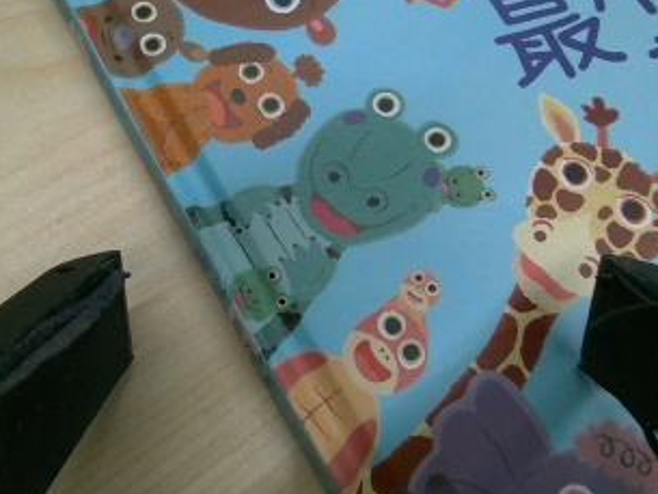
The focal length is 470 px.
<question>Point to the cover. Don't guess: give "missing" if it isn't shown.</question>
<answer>(417, 201)</answer>
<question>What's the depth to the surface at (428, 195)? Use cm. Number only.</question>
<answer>10.0</answer>
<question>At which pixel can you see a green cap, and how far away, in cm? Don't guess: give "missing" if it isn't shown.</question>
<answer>missing</answer>
